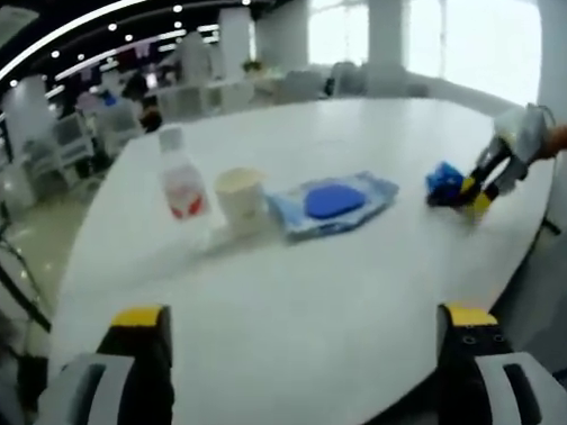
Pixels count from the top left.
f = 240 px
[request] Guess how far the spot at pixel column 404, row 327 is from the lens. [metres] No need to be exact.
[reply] 0.21 m
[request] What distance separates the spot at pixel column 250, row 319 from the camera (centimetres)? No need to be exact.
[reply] 24 cm
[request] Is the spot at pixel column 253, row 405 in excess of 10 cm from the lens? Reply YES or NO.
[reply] YES
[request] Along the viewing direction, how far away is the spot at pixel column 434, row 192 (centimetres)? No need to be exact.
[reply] 39 cm
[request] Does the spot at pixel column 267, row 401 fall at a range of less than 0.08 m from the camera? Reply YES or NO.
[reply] NO
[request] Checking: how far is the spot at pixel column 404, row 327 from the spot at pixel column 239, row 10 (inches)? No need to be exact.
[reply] 249 in
